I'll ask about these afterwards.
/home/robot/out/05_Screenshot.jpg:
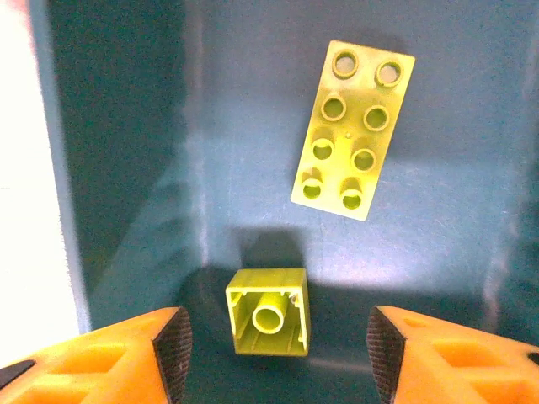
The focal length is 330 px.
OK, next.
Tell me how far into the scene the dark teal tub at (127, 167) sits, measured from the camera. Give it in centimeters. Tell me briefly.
Roughly 11.1 centimetres.
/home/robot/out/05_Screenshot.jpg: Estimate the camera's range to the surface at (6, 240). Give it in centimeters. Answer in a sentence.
The depth is 18.7 centimetres.
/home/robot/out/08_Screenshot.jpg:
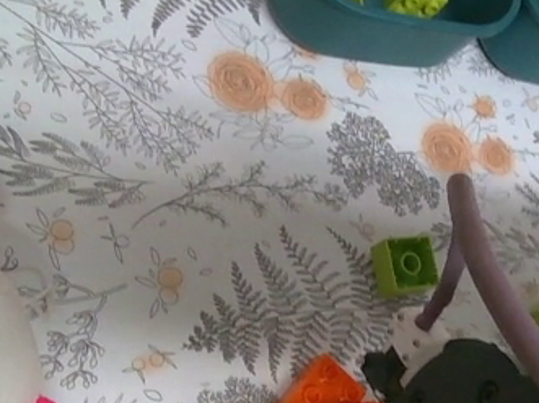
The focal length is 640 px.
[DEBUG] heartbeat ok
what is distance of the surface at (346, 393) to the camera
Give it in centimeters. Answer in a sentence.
Its depth is about 31.9 centimetres.
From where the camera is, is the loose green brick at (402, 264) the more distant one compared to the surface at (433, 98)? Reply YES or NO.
NO.
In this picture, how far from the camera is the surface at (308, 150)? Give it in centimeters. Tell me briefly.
39.2 centimetres.
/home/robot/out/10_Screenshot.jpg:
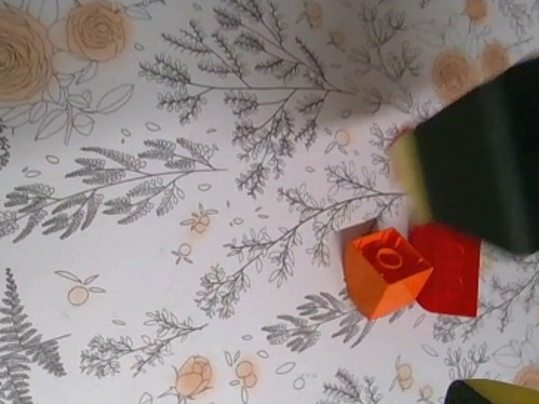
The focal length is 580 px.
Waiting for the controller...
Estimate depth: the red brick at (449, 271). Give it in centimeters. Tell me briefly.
Looks like 31.6 centimetres.
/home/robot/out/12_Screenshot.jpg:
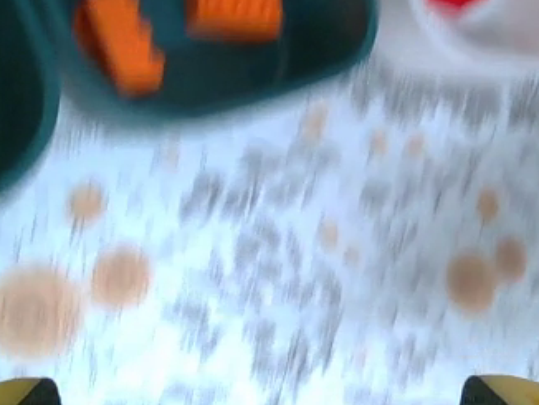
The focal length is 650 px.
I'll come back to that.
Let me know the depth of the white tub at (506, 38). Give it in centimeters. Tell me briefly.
Maybe 45.6 centimetres.
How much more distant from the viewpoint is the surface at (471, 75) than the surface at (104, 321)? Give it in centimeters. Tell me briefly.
10.6 centimetres, approximately.
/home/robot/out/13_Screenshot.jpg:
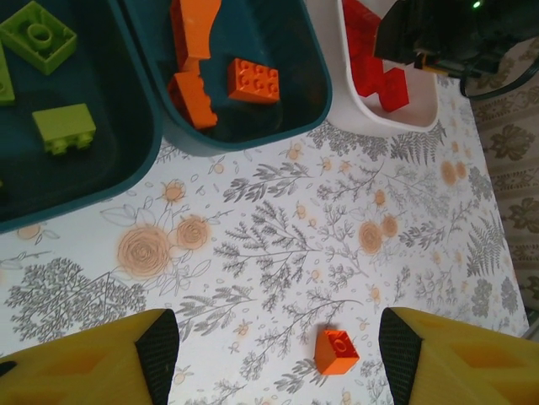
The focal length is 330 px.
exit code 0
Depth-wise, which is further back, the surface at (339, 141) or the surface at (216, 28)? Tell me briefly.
The surface at (339, 141), I'd say.
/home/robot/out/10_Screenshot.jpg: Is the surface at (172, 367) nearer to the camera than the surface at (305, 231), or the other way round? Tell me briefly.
The surface at (172, 367), I think.
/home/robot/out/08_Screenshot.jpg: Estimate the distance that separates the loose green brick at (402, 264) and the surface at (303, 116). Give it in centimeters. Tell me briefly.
About 11.1 centimetres, straight-line.
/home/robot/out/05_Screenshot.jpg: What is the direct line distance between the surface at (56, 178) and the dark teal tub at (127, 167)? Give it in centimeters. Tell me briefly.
Approximately 2.4 centimetres.
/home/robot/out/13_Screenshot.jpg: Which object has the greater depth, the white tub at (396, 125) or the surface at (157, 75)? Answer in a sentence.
The white tub at (396, 125) is the farther one.
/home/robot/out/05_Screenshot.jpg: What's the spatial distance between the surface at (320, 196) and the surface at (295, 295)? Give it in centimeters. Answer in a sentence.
It comes to 4.4 centimetres.
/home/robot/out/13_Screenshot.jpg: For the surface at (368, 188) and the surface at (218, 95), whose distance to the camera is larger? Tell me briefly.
Probably the surface at (368, 188).
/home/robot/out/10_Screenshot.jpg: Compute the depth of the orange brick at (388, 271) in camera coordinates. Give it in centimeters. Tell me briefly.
Depth: 29.6 centimetres.
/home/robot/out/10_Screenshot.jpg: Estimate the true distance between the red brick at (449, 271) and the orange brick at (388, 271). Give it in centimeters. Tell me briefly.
roughly 4.1 centimetres
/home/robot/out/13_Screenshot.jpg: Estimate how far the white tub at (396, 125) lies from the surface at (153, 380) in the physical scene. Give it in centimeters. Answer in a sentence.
The distance is about 34.2 centimetres.
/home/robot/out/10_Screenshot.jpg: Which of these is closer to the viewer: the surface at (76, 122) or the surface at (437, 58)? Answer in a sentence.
The surface at (76, 122) is nearer the lens.
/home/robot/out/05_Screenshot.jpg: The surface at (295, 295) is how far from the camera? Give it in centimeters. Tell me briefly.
Close to 14.0 centimetres.
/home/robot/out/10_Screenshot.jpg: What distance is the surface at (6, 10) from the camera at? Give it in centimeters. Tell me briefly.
Looks like 22.8 centimetres.
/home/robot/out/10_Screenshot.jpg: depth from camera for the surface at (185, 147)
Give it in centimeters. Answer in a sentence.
It's 26.6 centimetres away.
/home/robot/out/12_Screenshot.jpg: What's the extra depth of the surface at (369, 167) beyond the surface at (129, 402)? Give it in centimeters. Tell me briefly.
9.1 centimetres.
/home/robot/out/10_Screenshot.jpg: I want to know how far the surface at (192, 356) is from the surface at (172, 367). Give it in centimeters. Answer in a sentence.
The distance is about 1.0 centimetres.
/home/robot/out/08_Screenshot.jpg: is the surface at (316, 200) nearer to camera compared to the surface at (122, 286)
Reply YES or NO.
NO.
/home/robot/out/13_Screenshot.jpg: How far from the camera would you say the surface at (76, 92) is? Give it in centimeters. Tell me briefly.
Estimated at 24.6 centimetres.
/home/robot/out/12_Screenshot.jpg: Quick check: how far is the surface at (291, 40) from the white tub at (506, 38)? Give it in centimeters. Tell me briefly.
Around 18.8 centimetres.
